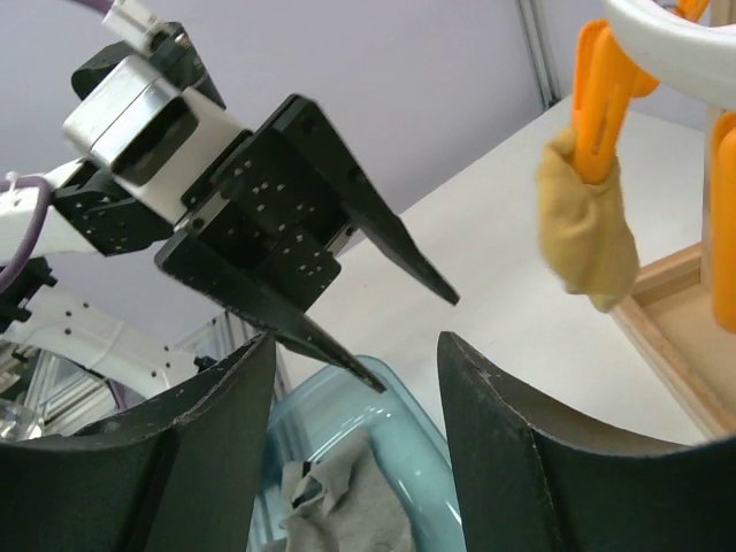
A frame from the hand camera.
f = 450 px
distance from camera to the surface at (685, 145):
62.9 centimeters.
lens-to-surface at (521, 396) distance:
9.2 centimeters.
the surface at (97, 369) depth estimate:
48.7 centimeters.
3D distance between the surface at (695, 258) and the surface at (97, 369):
63.8 centimeters.
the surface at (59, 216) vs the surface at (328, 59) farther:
The surface at (328, 59).
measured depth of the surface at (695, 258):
44.9 centimeters.
